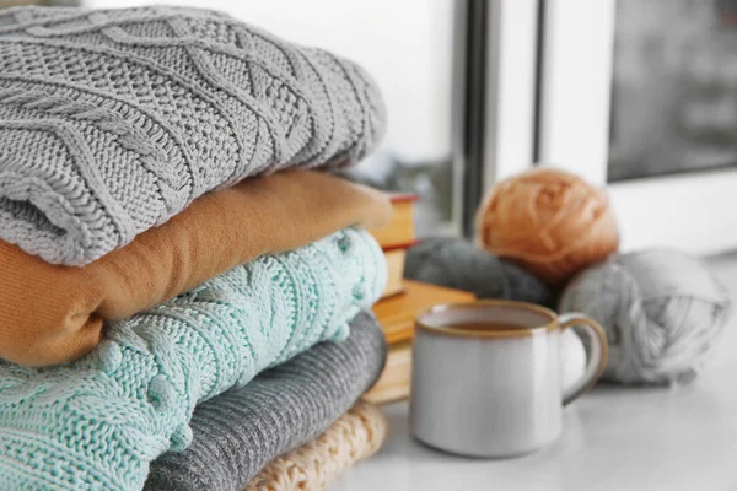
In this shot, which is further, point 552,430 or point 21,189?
point 552,430

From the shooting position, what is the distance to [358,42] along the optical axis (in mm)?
788

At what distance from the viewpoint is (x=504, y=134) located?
857mm

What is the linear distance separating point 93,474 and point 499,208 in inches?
17.8

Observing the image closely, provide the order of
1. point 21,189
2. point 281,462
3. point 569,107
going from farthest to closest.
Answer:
point 569,107 > point 281,462 > point 21,189

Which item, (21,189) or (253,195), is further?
(253,195)

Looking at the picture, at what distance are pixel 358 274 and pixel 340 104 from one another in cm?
9

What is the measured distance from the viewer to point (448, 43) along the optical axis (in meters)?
0.86

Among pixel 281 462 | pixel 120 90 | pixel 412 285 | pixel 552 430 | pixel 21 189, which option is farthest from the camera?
pixel 412 285

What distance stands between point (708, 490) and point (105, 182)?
13.0 inches

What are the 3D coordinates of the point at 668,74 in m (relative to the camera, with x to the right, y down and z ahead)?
(0.33, -0.19, 0.97)

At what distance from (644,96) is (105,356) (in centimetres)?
77

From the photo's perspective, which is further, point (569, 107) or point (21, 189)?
point (569, 107)

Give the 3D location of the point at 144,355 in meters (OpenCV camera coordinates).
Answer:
(-0.08, 0.04, 0.32)

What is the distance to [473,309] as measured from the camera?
51 cm

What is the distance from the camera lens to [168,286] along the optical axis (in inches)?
12.9

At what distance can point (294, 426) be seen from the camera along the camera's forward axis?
0.38 m

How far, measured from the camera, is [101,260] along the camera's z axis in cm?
30

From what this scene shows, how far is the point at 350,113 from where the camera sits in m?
0.42

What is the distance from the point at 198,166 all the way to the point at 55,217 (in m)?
0.06

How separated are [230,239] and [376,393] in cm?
23

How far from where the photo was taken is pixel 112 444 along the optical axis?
0.97 feet

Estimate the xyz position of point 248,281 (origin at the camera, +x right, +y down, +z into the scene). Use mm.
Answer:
(-51, 16, 379)
